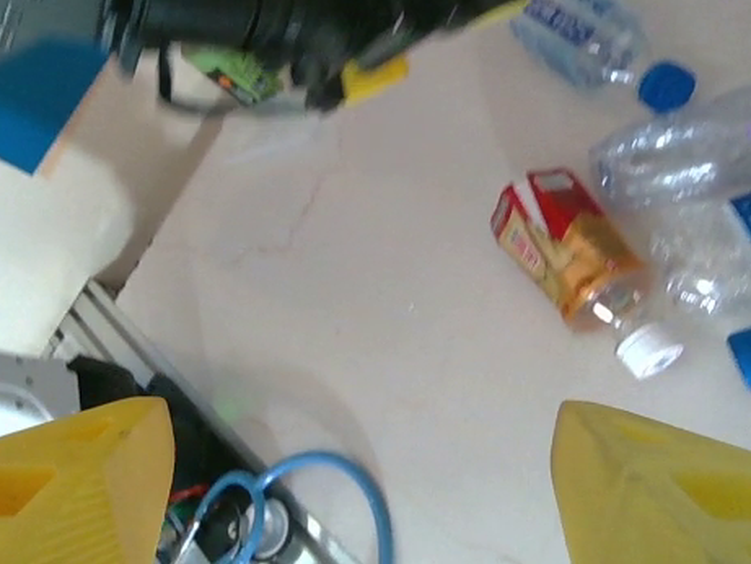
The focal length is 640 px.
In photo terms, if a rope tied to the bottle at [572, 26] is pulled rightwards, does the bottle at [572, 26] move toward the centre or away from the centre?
away from the centre
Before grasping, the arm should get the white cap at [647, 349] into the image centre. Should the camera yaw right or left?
right
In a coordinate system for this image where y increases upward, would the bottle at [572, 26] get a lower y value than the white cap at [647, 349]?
no
